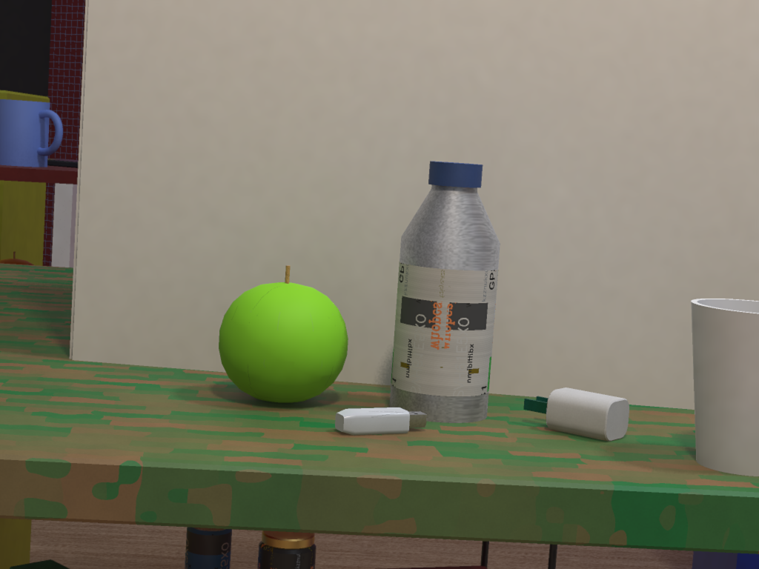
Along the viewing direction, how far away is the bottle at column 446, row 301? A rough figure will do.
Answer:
About 0.77 meters
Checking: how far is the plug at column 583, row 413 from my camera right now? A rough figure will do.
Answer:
About 0.76 meters
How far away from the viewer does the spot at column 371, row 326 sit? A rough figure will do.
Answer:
About 0.88 meters
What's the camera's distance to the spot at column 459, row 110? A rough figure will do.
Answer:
About 0.87 meters
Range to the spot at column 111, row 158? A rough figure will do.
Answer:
About 0.89 meters
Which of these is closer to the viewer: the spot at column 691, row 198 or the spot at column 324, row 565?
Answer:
The spot at column 691, row 198
